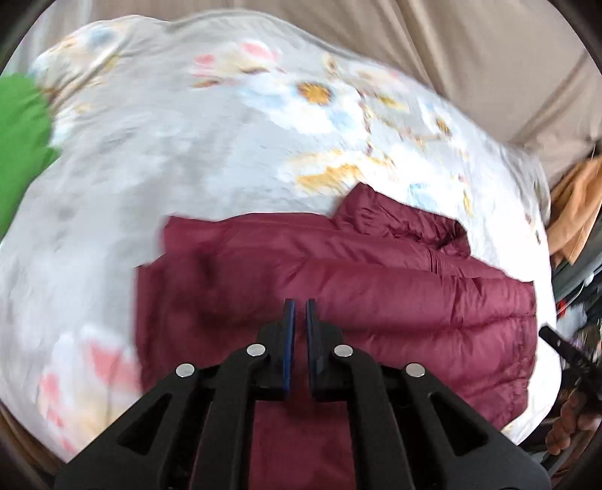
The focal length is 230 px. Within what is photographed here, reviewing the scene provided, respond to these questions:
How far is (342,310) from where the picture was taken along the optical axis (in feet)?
0.484

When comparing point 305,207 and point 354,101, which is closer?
point 305,207

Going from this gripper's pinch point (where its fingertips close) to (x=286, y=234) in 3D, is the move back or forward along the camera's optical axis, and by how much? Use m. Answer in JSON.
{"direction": "forward", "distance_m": 0.051}

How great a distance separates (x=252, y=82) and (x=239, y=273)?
14.49 inches

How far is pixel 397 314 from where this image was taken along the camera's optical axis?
0.151 m

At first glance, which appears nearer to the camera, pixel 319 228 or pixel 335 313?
pixel 335 313

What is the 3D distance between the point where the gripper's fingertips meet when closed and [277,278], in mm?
28

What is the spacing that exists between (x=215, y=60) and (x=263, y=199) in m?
0.352

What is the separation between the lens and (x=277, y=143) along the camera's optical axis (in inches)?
11.54

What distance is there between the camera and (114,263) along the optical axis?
0.172 metres

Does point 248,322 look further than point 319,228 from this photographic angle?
No

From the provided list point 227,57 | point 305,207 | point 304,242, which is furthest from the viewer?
point 227,57

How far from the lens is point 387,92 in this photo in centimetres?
40.5

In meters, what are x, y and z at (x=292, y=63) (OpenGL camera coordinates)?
(-0.018, 0.396, -0.379)

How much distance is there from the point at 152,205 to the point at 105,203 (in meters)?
0.067

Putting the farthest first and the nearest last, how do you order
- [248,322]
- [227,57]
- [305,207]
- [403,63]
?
[403,63] → [227,57] → [305,207] → [248,322]

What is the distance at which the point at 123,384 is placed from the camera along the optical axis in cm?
12.7

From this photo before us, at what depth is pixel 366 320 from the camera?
0.149m

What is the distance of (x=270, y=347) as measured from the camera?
0.083 metres

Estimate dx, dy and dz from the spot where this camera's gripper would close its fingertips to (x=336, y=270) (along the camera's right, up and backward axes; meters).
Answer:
(0.025, 0.019, -0.029)

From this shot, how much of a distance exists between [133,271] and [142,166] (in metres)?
0.137

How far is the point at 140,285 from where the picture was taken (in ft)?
0.494

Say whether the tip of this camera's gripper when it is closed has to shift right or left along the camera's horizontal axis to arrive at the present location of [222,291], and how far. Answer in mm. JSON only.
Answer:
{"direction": "left", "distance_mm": 52}

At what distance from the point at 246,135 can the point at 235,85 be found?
5.52 inches

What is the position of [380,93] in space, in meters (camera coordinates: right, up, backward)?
(0.175, 0.337, -0.400)

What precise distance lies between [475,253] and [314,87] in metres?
0.433

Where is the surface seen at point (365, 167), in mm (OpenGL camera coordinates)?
(97, 120, -322)
